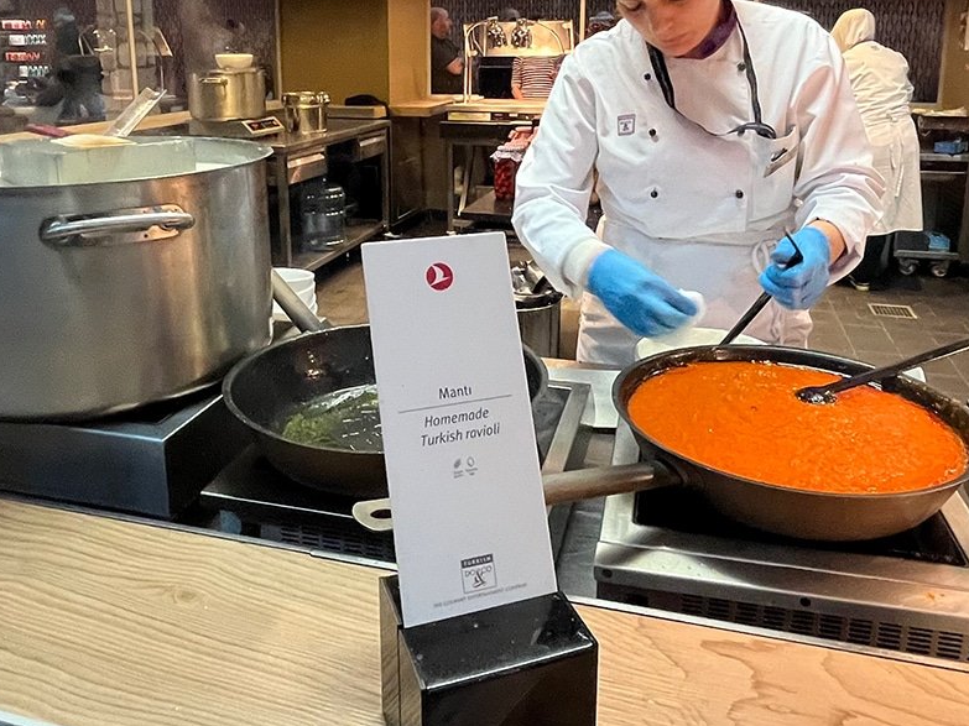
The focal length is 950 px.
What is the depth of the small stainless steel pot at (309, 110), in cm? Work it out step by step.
Endpoints: (282, 101), (330, 102)
Physical span ≈ 30.9 cm
Apparent span = √((330 - 282)² + (102 - 101)²) = 48 px
Distance from the camera = focal length · physical span / apparent span = 950 · 30.9 / 48 = 611.6 cm
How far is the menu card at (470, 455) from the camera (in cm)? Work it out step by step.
Endpoints: (435, 238), (480, 611)
Physical span ≈ 24.8 cm
Apparent span = √((480 - 435)² + (611 - 238)²) = 376 px
Distance from the camera = focal length · physical span / apparent span = 950 · 24.8 / 376 = 62.7 cm
